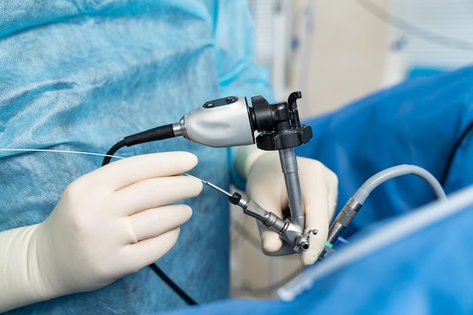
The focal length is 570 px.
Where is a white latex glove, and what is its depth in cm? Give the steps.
Pixel: (278, 199)
Opposite edges: (249, 149), (326, 239)
Span in pixels = sqrt((326 - 249)^2 + (239 - 149)^2) = 118 px
Actual span ≈ 10.3 cm
Depth = focal length * actual span / span in pixels = 570 * 10.3 / 118 = 49.8 cm
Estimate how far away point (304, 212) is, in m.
0.468
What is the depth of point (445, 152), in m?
0.526
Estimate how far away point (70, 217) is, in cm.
39.6
